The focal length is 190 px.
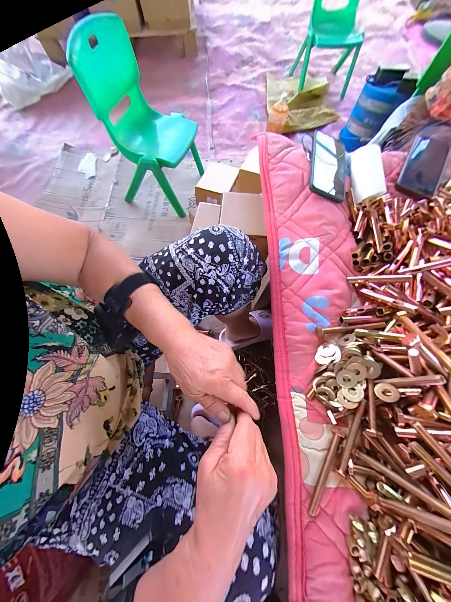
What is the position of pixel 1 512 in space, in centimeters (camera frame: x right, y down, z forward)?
(-19.6, 18.5, 16.9)

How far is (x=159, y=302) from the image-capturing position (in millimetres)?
256

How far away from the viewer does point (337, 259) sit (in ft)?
1.12

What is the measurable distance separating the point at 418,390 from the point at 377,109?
143.4cm

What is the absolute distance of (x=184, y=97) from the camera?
41.02 inches

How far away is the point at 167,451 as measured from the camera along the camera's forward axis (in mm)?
319

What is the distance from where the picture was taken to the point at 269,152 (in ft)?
1.36

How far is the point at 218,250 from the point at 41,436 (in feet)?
0.99

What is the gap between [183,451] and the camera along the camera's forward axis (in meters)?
0.33

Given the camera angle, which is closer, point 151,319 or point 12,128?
point 151,319

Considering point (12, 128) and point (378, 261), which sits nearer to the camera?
point (378, 261)

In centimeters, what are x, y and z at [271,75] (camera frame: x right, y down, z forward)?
(30.1, -149.4, 129.3)

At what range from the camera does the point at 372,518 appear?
245 millimetres

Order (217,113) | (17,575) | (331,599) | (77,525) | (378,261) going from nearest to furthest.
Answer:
(331,599) < (77,525) < (378,261) < (17,575) < (217,113)

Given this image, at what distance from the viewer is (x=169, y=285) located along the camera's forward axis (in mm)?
312

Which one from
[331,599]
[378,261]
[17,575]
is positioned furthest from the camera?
[17,575]

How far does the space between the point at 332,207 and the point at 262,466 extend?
40.4 centimetres

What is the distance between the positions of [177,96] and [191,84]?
30.0 centimetres

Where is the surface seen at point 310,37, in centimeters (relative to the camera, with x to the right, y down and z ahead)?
(51.3, -158.8, 117.6)

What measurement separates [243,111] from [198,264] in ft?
4.42

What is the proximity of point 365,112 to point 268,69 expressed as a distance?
2.484 feet

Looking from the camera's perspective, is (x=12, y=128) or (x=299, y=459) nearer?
(x=299, y=459)

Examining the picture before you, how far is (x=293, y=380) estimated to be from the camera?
0.988ft
